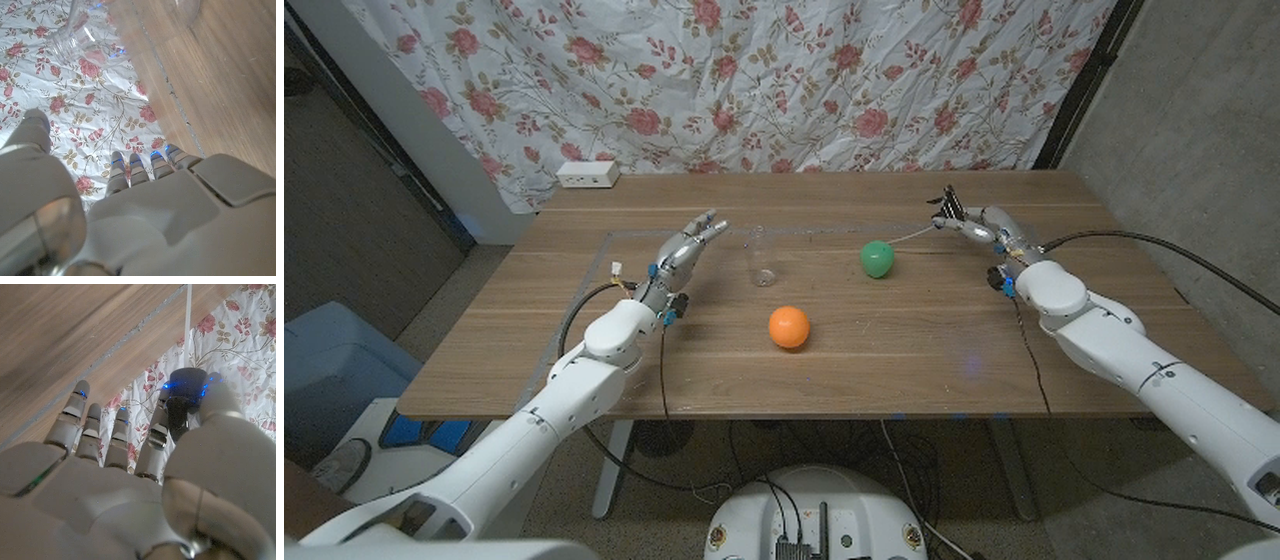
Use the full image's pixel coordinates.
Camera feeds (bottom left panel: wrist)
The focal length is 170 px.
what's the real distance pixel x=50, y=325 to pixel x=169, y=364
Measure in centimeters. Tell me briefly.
About 43.3 cm apart.
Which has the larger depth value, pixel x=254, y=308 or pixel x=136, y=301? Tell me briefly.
Pixel x=254, y=308 is further.
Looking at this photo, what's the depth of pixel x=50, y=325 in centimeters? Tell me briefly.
Looks like 15.3 cm.
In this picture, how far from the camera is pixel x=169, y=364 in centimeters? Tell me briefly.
Estimated at 53.8 cm.
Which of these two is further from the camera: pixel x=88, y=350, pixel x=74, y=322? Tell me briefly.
Pixel x=88, y=350 is the more distant one.
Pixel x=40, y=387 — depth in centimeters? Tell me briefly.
I'd say 21.4 cm.
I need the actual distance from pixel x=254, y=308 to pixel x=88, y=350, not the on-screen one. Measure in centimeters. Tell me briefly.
The distance is about 57.9 cm.
